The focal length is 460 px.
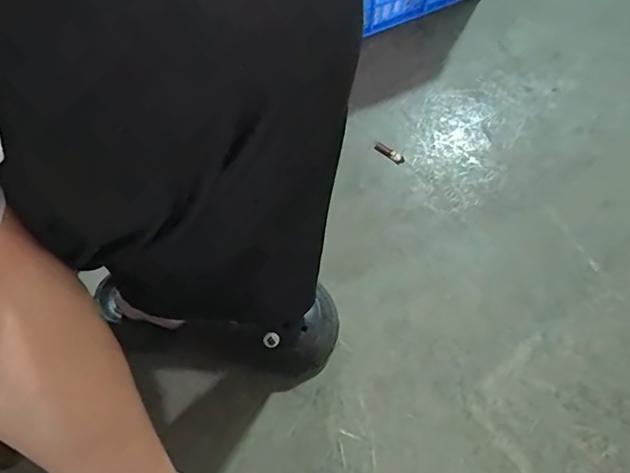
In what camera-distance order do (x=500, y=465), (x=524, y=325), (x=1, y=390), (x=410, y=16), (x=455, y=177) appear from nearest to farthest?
(x=1, y=390)
(x=500, y=465)
(x=524, y=325)
(x=455, y=177)
(x=410, y=16)

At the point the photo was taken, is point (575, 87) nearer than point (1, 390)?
No

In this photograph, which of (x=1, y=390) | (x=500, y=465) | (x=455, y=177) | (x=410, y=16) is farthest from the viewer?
(x=410, y=16)

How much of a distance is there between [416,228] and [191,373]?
325mm

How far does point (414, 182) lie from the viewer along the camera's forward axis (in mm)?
616

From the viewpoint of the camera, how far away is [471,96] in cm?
66.9

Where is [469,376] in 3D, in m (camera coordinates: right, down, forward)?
(0.176, 0.159, 0.532)

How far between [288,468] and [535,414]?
277 mm

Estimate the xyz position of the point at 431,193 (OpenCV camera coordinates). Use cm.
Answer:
(15.2, -5.6, 61.1)

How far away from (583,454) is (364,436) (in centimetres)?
23.6

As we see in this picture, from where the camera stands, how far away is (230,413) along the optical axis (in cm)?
51.9

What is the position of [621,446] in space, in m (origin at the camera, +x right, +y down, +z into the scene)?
(0.328, 0.225, 0.509)

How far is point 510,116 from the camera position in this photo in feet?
2.125

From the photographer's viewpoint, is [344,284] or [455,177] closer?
[344,284]

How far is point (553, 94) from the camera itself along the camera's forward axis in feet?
2.203

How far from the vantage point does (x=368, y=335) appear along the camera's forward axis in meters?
0.543

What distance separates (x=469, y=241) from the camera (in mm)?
594

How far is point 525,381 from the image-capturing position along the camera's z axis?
1.723 ft

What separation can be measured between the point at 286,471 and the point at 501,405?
24.7cm

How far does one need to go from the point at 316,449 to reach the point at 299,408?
45 millimetres

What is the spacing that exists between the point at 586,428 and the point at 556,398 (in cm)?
4.3

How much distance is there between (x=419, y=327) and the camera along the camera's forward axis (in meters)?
0.552

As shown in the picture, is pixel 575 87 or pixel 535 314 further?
pixel 575 87
